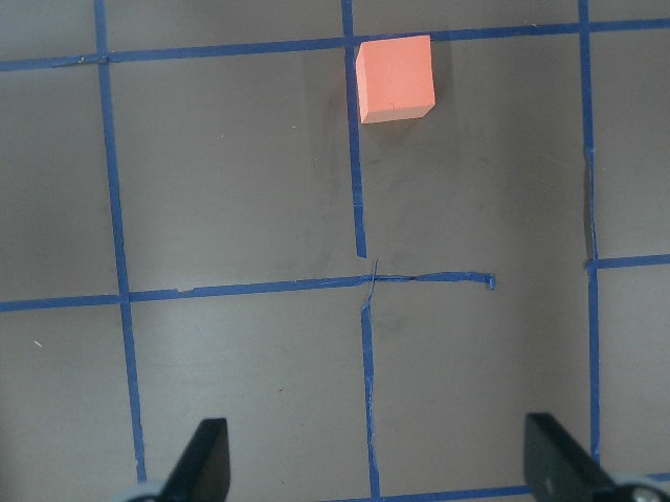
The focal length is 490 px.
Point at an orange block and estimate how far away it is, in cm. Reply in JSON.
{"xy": [395, 80], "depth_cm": 42.9}
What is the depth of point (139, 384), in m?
0.505
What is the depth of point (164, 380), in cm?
50.5
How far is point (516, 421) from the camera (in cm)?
51.5
